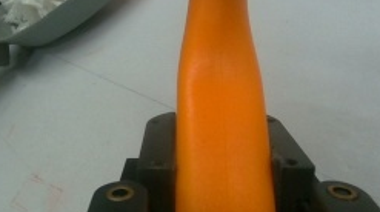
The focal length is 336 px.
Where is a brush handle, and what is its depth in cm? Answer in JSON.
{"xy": [225, 168], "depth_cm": 7.6}
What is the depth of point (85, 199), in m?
0.212
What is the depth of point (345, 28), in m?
0.194
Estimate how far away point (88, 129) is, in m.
0.249
